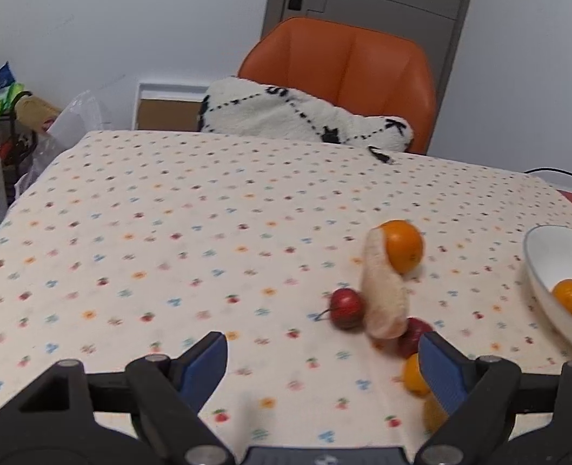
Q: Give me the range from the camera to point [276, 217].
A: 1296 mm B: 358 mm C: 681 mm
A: B
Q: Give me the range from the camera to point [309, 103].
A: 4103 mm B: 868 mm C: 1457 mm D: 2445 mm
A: B
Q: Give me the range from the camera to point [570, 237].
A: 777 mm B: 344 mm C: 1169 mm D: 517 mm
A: B
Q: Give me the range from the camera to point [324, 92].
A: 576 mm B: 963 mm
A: B
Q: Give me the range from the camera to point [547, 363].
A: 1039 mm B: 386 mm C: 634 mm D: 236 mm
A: D
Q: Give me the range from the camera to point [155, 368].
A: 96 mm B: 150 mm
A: A
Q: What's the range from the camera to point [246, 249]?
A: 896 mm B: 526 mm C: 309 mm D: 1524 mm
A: C
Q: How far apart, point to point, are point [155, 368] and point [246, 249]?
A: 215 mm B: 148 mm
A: A
